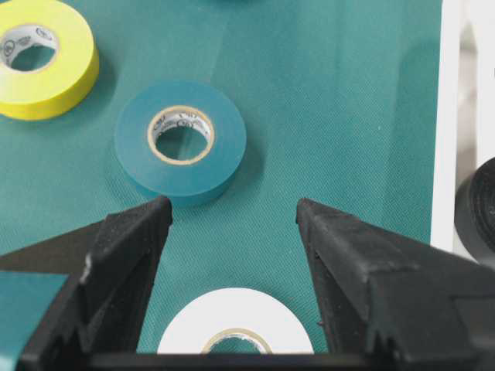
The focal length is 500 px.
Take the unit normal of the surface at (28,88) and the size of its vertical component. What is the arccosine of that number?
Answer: 2°
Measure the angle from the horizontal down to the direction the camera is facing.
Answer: 66°
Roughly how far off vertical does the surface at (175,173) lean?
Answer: 90°
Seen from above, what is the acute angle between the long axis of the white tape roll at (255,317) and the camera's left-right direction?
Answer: 1°
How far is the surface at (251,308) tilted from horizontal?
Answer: 5°
